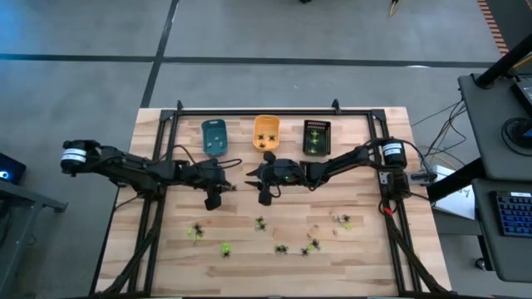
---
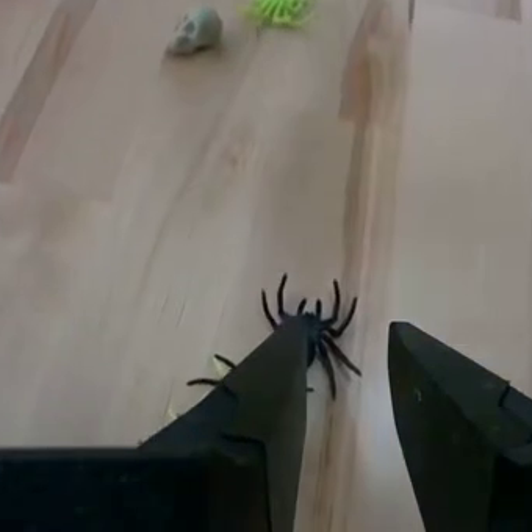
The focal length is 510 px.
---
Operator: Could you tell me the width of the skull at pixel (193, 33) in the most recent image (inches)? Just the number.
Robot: 0.5
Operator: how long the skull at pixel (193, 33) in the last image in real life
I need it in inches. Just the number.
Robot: 0.8
